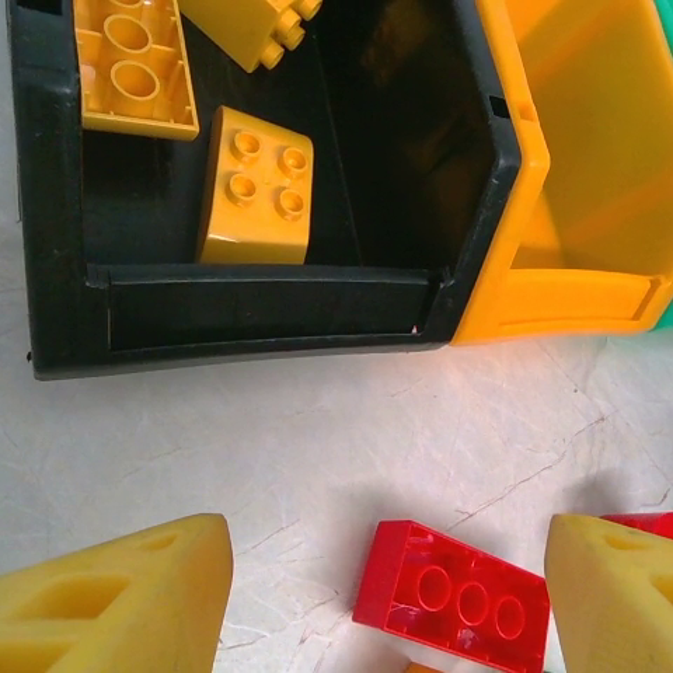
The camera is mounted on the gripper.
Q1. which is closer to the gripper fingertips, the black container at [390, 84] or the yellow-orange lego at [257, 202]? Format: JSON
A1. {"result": "yellow-orange lego"}

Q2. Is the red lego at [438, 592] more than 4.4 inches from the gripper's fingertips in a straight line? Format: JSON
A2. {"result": false}

